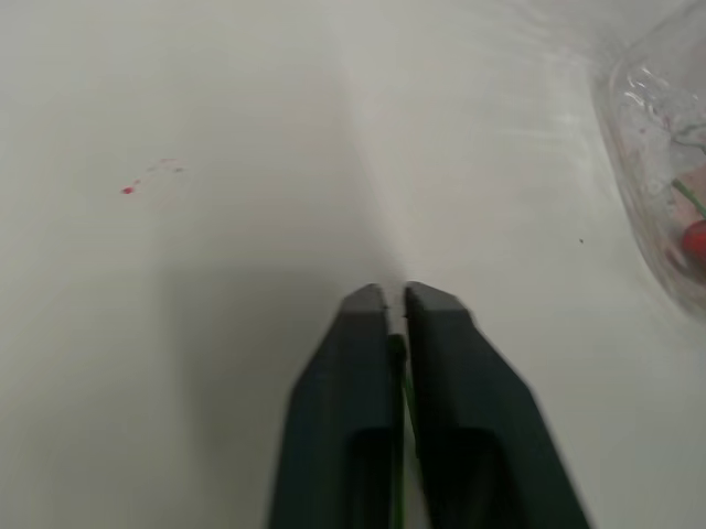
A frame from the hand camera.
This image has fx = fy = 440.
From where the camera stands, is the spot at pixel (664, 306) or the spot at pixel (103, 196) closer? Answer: the spot at pixel (103, 196)
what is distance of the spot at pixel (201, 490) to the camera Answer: around 7.5 centimetres
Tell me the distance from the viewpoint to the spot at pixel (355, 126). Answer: around 12.6 centimetres
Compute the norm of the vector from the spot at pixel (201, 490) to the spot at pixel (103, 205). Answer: around 5.8 centimetres
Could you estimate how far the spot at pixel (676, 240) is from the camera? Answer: around 19.9 centimetres
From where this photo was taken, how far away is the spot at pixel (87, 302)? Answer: around 8.2 centimetres
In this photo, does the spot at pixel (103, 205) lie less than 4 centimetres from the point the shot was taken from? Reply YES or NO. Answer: NO
